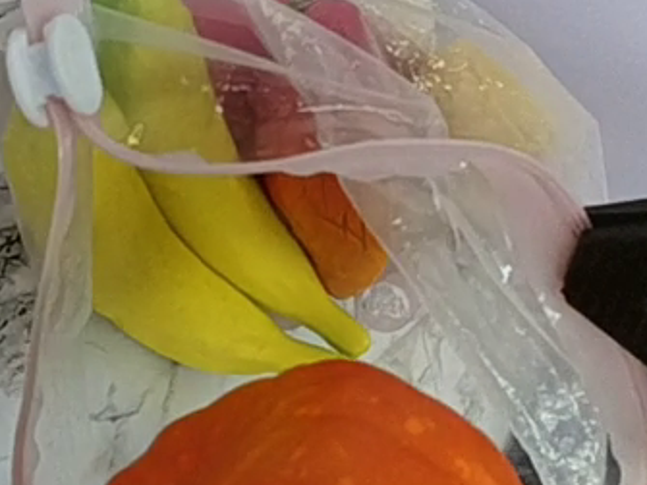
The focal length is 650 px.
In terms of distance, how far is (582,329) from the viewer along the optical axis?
124 millimetres

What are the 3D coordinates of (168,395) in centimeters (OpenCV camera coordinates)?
(-5.7, 5.7, 23.5)

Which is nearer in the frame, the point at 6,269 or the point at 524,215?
the point at 524,215

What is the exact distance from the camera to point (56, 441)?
0.632ft

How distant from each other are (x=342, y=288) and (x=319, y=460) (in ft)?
0.570

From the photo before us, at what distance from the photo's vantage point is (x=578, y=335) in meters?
0.125

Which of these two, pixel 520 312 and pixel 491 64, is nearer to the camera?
pixel 520 312

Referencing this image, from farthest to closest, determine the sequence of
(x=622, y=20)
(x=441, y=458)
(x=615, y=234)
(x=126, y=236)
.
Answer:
(x=622, y=20), (x=126, y=236), (x=615, y=234), (x=441, y=458)

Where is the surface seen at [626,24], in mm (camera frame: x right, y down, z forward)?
(281, -196, 533)

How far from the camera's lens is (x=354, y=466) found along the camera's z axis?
7.3 centimetres

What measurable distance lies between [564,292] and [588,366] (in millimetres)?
20

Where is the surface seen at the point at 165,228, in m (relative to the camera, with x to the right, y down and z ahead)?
(-0.052, -0.004, 0.209)

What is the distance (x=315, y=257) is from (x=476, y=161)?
12.8 centimetres

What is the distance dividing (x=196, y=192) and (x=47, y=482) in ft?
0.348

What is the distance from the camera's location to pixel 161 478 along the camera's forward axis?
0.083 m

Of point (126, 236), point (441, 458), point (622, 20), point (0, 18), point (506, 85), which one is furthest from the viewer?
point (622, 20)

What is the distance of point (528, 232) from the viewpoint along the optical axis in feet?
0.391

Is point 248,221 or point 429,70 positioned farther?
point 429,70

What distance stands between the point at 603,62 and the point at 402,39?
390 millimetres

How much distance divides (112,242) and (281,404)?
12.1 centimetres

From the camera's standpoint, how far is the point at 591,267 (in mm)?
114

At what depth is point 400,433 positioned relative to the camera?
0.261ft

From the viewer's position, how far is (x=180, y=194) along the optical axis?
0.206 meters
